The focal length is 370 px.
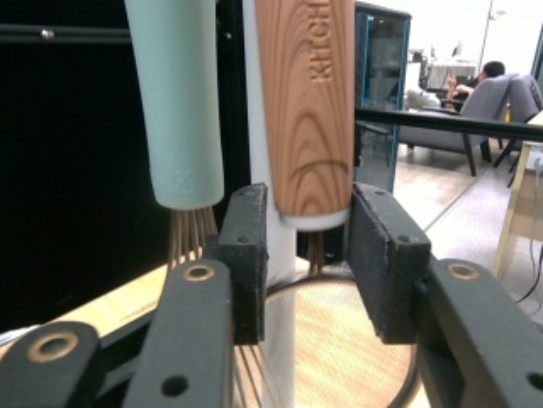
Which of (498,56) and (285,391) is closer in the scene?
(285,391)

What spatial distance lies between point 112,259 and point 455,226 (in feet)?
5.831

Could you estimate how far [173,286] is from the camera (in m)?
0.068

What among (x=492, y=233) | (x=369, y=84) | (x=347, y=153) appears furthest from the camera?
(x=492, y=233)

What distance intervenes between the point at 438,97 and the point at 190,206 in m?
4.061

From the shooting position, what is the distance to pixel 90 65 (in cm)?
106.7

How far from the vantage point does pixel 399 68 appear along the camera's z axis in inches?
71.27

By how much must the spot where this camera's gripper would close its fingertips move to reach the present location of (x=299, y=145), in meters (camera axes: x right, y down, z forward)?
(-0.007, -0.021, -0.022)

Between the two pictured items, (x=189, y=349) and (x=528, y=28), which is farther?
(x=528, y=28)

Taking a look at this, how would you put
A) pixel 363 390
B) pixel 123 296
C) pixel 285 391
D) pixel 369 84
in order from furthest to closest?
pixel 369 84, pixel 123 296, pixel 363 390, pixel 285 391

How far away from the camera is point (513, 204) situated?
130.8 cm

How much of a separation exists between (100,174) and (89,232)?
19.0 cm

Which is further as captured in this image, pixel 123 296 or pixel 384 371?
pixel 123 296

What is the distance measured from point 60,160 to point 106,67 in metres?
0.303

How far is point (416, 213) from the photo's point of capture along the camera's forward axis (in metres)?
2.245

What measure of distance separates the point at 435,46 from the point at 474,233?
297.6 centimetres

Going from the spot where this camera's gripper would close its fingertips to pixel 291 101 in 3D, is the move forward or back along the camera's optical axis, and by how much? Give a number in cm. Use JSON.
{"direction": "back", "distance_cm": 2.4}

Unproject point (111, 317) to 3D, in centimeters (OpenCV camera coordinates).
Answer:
(-21.7, 15.3, 50.8)

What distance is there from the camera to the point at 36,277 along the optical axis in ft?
3.664

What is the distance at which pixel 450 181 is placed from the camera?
8.944ft

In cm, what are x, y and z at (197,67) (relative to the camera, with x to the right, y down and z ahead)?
(-1.9, -3.5, 9.4)

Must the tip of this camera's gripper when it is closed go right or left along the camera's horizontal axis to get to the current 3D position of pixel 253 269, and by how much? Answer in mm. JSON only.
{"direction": "left", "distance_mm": 17}

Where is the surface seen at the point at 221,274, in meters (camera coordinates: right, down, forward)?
(-0.009, 0.013, 0.071)

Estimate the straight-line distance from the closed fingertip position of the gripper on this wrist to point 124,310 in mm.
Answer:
486

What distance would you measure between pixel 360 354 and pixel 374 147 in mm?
1429

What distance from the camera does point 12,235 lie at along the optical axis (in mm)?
1043

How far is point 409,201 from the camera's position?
2.413m
